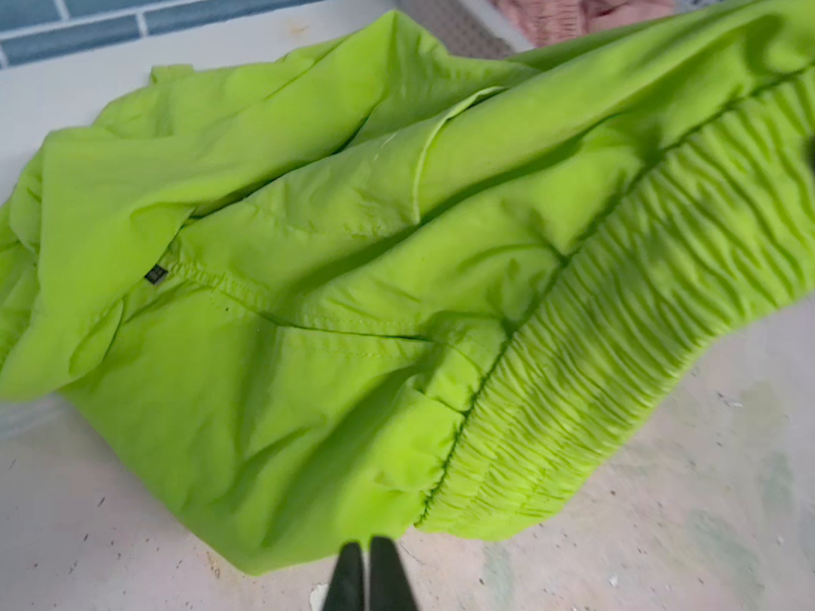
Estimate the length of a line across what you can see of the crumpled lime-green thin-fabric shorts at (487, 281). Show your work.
Physical size ≈ 19.5 cm
Endpoints: (455, 57), (523, 529)
Size in the image = √((523 − 455)² + (529 − 57)²) = 477 px
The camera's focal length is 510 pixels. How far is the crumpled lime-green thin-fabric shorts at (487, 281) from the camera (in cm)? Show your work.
Distance from the camera = focal length × physical size / size in the image = 510 × 19.5 / 477 = 20.8 cm
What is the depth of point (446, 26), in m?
0.45
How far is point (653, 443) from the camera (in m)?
0.33
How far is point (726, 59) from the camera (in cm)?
12.1
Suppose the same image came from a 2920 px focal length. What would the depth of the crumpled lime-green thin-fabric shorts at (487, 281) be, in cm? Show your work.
Distance from the camera = focal length × physical size / size in the image = 2920 × 19.5 / 477 = 119.4 cm
